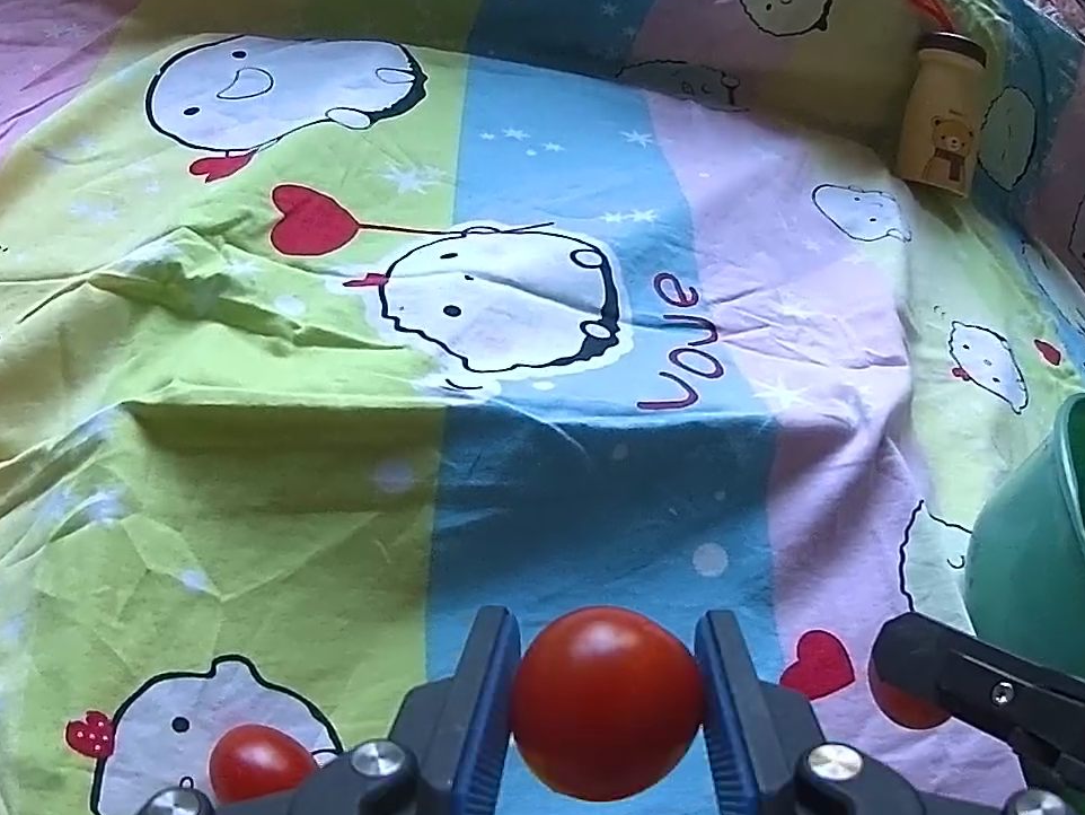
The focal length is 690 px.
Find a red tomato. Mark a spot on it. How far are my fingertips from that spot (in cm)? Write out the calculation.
Where the fingertips would meet: pixel (613, 637), depth ≈ 13.1 cm
Red tomato: pixel (602, 688), depth ≈ 9.7 cm
Ahead = object depth − fingertip depth = 9.7 − 13.1 = -3.4 cm
Right of the fingertips ≈ -0.1 cm
Down from the fingertips ≈ -0.1 cm
Straight-line distance = √(ahead² + right² + down²) = √((-3.4)² + (-0.1)² + (-0.1)²) = 3.4 cm
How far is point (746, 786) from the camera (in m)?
0.075
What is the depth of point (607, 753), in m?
0.096
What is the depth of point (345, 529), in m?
0.190
